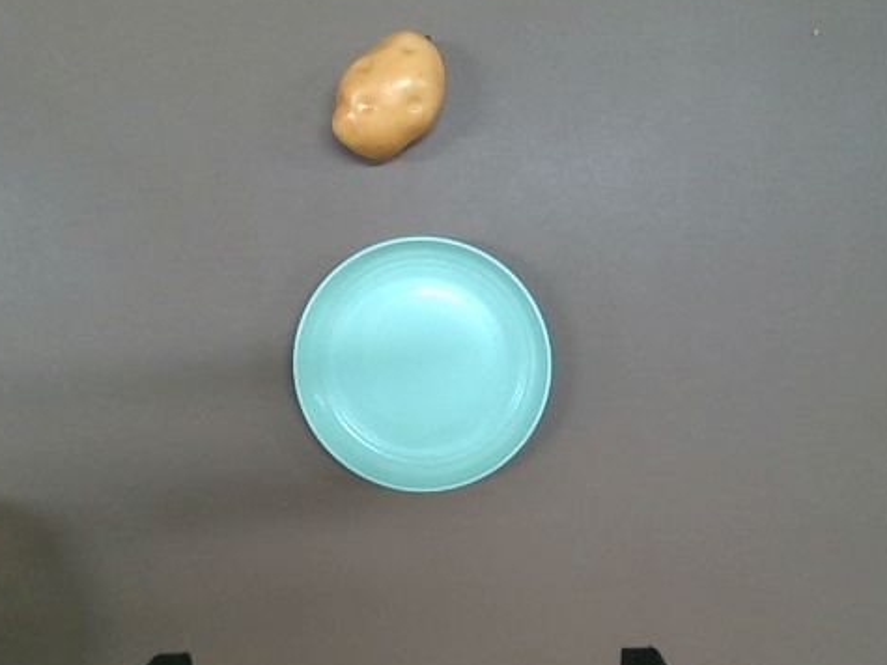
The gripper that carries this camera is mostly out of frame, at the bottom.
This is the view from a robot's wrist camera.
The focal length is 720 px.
[request] Looking at the image, is the potato at (391, 90) situated on the gripper's left or right?
[reply] I'm going with left.
[request] Are the gripper fingertips closer than 69 centimetres to the green plate at (421, 346)?
[reply] yep
[request] Still short of the potato at (391, 90) after the jaws advance 20 centimetres straight ahead?
[reply] yep
